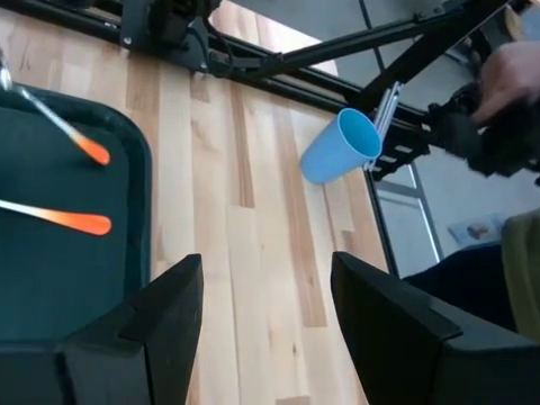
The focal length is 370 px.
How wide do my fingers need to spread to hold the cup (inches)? The breadth of the cup is about 2.8 inches.
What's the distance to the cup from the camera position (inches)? The cup sits 19.3 inches from the camera.
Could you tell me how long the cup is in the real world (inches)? End to end, the cup spans about 4.7 inches.
